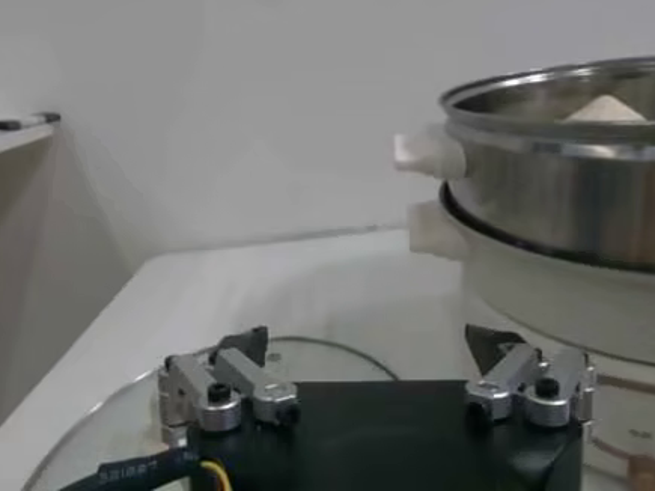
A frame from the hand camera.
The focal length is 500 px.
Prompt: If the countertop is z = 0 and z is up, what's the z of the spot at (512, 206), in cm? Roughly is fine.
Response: Its height is 17 cm.

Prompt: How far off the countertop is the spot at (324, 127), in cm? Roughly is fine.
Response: Its height is 16 cm.

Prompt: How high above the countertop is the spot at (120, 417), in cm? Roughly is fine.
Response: Its height is 0 cm.

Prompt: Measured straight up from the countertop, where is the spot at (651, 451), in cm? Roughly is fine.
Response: It's 4 cm up.

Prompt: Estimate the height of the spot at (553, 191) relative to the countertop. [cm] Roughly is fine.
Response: It's 19 cm up.

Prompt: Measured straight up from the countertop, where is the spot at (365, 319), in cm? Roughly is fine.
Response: It's 0 cm up.

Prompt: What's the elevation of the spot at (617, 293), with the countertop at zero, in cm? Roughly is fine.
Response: Its height is 13 cm.

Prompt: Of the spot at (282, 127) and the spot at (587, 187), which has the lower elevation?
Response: The spot at (282, 127) is lower.

